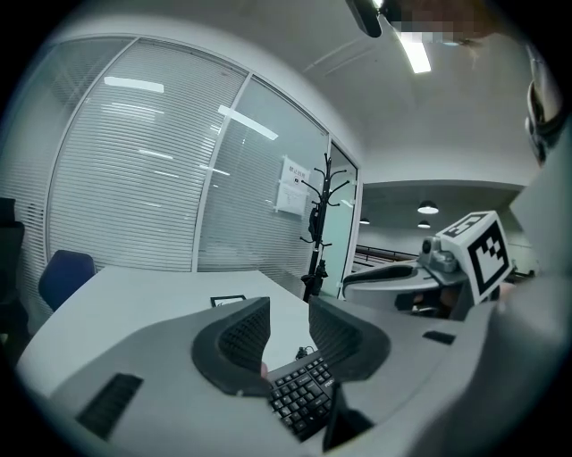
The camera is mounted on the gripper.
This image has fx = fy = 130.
Which is the more distant of pixel <294, 302> and pixel <358, 194>? Pixel <358, 194>.
Which is the more distant of pixel <349, 328> and pixel <267, 260>? Pixel <267, 260>.
Which is the more distant of pixel <368, 158> and pixel <180, 192>? Pixel <368, 158>.
Give the depth of pixel <330, 293> relative to the camera. 1956 mm.
Straight-line distance, pixel <330, 293> to pixel <349, 328>? 2235 mm.
